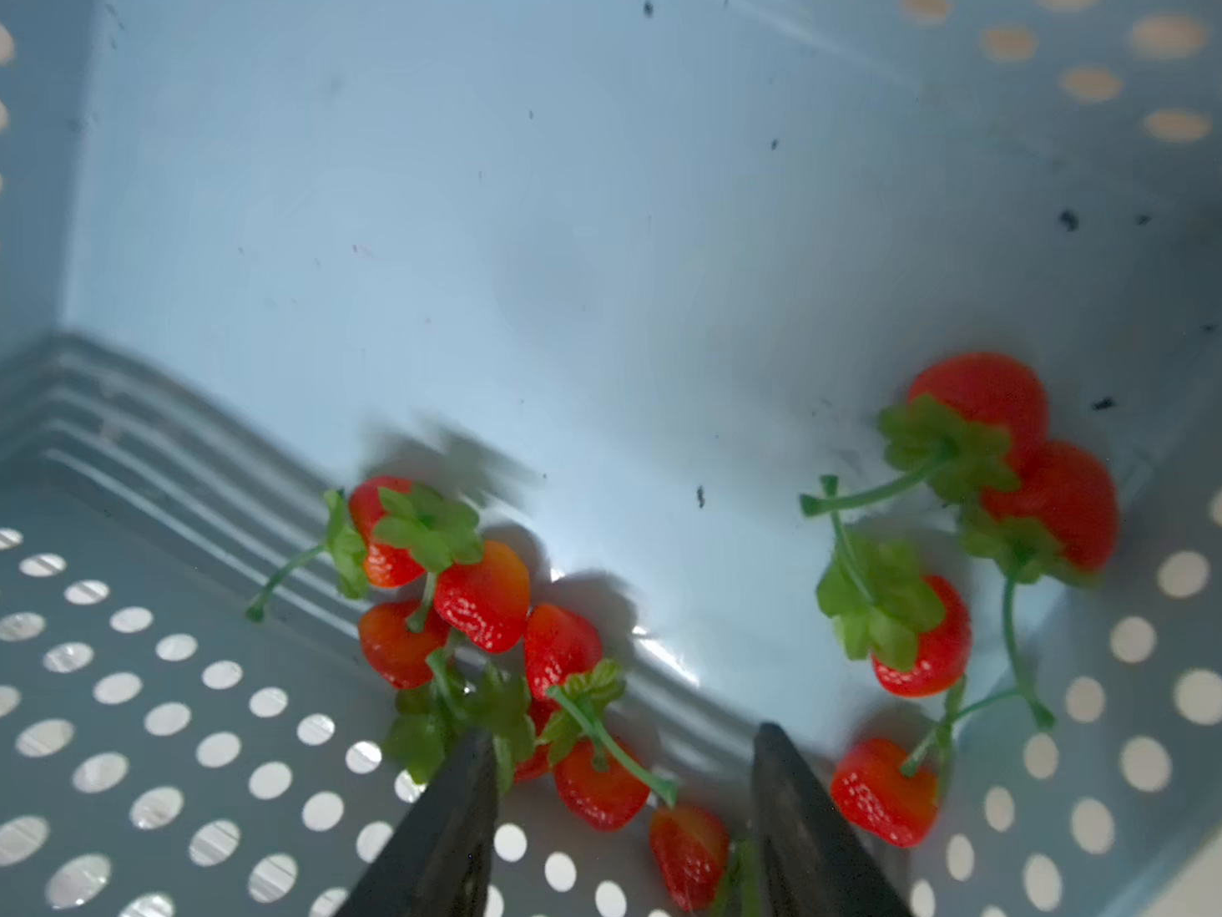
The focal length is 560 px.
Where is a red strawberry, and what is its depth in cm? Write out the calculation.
Position in the image: (690, 843)
Edge pixels: (660, 867), (729, 839)
Size in the image = √((729 - 660)² + (867 - 839)²) = 74 px
Actual size ≈ 2.0 cm
Distance from the camera = focal length × actual size / size in the image = 560 × 2.0 / 74 = 15.1 cm
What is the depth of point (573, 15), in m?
0.121
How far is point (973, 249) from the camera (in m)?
0.116
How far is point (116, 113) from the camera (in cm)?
14.5
